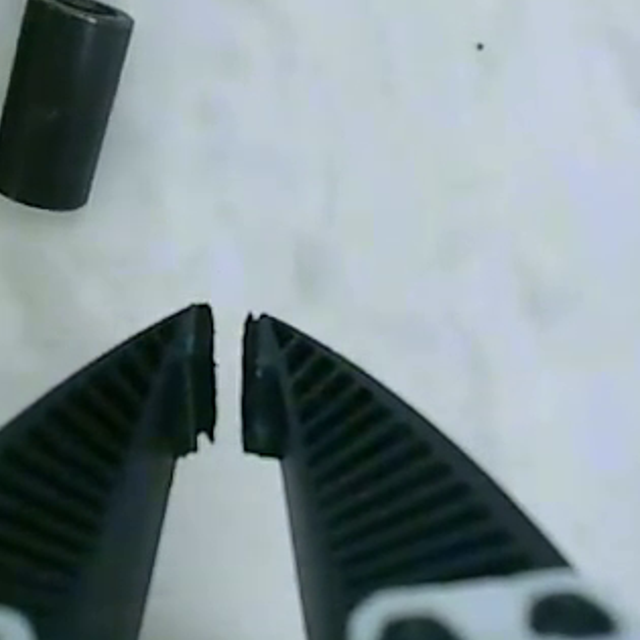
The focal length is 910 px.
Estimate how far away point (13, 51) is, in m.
0.161
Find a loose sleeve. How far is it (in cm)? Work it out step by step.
Pixel: (57, 100)
Opposite edges: (9, 89), (111, 114)
Size in the image = √((111 − 9)² + (114 − 89)²) = 105 px
Actual size ≈ 1.7 cm
Distance = focal length × actual size ÷ size in the image = 910 × 1.7 ÷ 105 = 14.7 cm
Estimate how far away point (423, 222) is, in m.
0.169
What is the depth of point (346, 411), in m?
0.109
